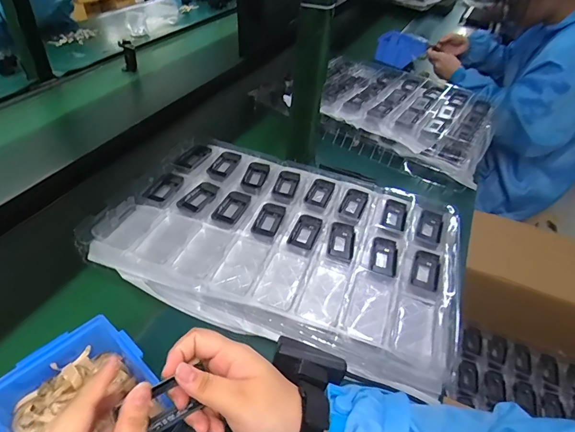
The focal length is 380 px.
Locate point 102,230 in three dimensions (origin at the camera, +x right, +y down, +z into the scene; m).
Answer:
(-0.257, 0.020, 0.525)

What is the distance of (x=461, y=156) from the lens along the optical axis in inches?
29.32

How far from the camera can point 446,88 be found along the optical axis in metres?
0.92

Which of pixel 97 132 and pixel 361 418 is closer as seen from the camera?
pixel 361 418

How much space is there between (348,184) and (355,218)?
8.7 cm

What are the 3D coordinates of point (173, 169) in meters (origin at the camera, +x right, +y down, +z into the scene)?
(-0.192, -0.078, 0.633)

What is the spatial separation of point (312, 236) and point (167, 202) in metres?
0.23

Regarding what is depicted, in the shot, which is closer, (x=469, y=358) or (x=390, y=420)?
(x=390, y=420)

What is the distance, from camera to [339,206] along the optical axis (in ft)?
1.99

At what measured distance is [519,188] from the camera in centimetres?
100.1

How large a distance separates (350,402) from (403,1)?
71.76 inches

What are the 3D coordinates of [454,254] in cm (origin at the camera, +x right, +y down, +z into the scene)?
(24.2, 5.6, 54.6)

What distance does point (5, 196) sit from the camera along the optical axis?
812 millimetres

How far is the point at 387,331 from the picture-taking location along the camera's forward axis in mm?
457

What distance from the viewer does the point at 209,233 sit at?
548 millimetres

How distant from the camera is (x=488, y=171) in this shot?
1.04m

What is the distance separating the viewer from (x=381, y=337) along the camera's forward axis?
1.469 feet

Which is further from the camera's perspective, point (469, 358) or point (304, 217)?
point (469, 358)

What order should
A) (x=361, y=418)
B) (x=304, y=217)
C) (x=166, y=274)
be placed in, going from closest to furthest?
(x=361, y=418) → (x=166, y=274) → (x=304, y=217)

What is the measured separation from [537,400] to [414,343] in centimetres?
57.2

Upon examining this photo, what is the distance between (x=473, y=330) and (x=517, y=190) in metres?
0.39

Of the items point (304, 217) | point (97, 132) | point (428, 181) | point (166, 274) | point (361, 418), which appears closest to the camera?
point (361, 418)

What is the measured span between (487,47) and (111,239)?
44.04 inches
